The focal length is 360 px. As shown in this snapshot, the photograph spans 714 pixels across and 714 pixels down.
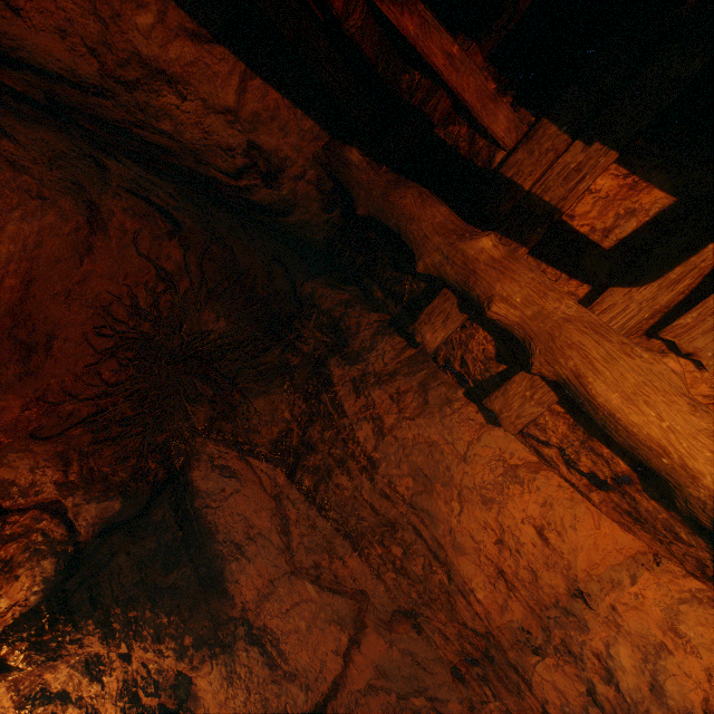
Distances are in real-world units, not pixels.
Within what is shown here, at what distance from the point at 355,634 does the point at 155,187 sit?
3730 mm

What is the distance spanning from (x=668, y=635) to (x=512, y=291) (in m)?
1.73

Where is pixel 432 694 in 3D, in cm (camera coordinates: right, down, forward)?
(54, 242, 256)

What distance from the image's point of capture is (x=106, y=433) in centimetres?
257

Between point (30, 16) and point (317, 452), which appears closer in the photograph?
point (30, 16)

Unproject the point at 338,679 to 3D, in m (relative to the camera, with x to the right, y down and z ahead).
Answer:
(-0.15, 2.70, 2.98)

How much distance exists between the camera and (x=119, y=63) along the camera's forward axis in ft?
6.10

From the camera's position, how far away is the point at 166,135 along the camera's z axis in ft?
7.48

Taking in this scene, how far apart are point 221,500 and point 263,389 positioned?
1252 millimetres

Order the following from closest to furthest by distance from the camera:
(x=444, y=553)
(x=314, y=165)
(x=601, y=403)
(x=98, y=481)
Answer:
(x=601, y=403) < (x=444, y=553) < (x=314, y=165) < (x=98, y=481)

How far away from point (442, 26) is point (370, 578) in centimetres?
367

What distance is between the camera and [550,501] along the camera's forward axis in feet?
6.70

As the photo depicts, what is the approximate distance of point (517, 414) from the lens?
200cm

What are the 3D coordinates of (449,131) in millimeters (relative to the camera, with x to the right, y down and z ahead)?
(641, -1573, 2486)

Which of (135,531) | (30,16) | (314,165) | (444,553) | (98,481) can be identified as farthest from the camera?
(135,531)

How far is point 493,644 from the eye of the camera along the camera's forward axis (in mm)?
2273

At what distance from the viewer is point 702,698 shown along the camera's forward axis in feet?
5.04

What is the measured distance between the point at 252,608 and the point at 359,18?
4628 mm

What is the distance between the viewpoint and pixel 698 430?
1.36 meters

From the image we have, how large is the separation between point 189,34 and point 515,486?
3.12 meters

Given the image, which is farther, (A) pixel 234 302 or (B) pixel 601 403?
(A) pixel 234 302

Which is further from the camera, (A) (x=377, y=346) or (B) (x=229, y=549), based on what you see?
(B) (x=229, y=549)

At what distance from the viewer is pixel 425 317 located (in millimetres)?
2381
